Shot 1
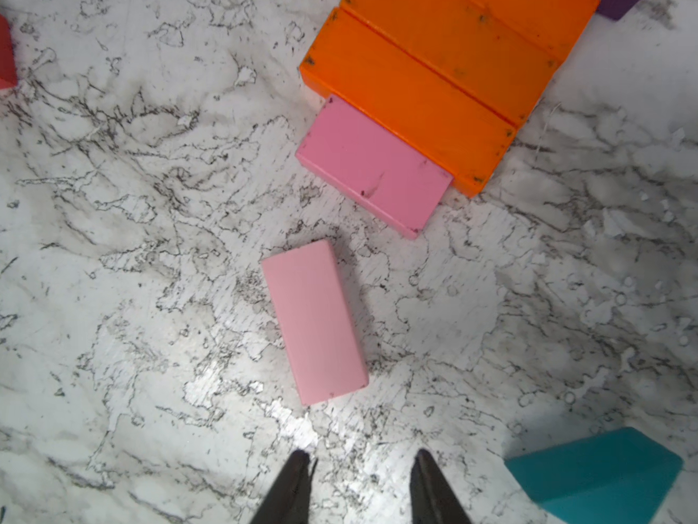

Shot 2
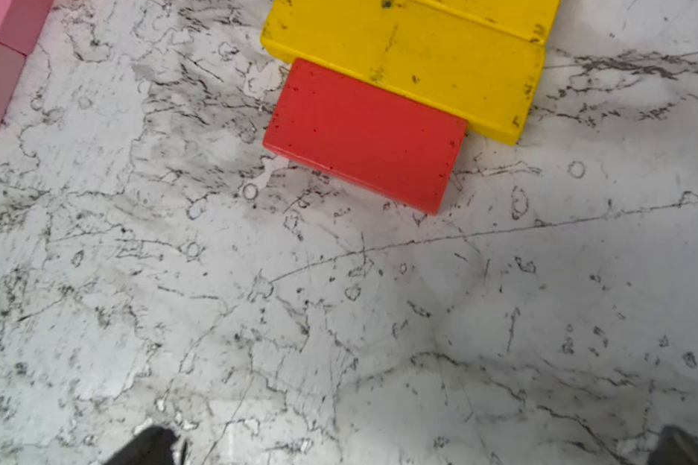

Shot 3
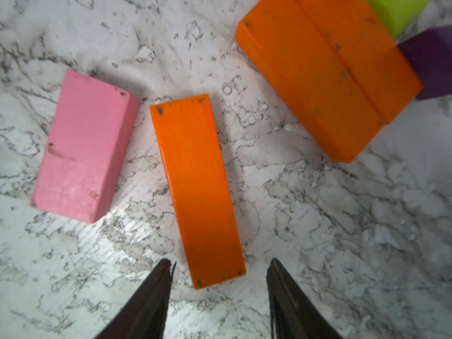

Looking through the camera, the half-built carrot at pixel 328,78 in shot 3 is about 97 mm away.
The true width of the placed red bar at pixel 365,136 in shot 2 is 30 mm.
